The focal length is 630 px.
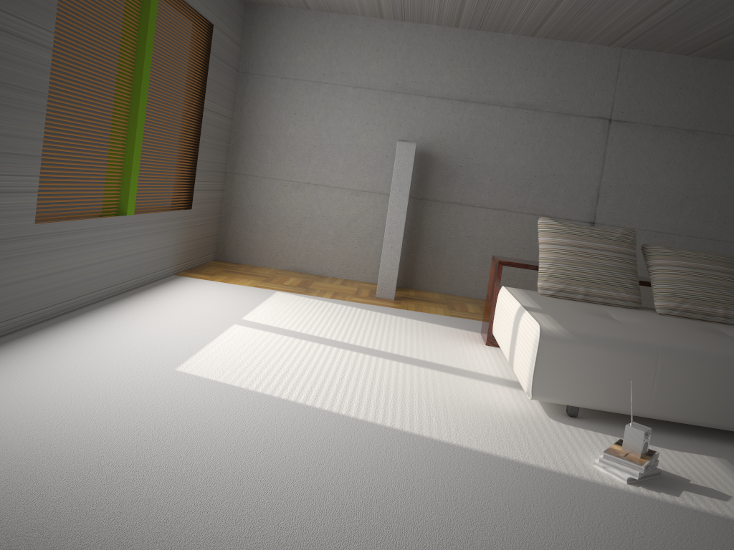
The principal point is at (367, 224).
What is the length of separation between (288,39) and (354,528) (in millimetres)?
6373

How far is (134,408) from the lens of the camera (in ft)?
9.75

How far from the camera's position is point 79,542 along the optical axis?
1920mm

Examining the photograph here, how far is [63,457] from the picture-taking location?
7.95 feet

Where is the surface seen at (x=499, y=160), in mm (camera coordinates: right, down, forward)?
(1574, -754, 7503)

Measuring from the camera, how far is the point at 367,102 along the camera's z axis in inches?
298

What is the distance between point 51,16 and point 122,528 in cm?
303

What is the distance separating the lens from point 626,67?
734 centimetres

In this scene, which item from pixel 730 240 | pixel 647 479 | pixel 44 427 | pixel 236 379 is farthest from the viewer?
pixel 730 240

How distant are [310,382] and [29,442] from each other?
156cm

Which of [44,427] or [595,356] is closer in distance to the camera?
[44,427]

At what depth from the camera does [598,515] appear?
8.35ft

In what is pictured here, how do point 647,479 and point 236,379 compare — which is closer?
point 647,479

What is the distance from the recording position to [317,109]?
7.62 m

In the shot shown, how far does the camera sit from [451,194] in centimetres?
756

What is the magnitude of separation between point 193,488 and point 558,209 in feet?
19.8

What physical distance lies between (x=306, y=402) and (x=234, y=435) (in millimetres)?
597

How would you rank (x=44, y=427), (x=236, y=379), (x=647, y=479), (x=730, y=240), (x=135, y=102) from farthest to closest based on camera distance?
(x=730, y=240)
(x=135, y=102)
(x=236, y=379)
(x=647, y=479)
(x=44, y=427)

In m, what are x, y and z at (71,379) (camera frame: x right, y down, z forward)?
(-1.50, 0.79, 3.22)

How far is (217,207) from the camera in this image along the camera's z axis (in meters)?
7.59

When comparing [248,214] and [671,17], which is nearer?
[671,17]

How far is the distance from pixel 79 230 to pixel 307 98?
377cm

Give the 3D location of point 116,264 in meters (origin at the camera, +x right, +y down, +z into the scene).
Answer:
(-2.02, 0.32, 5.11)
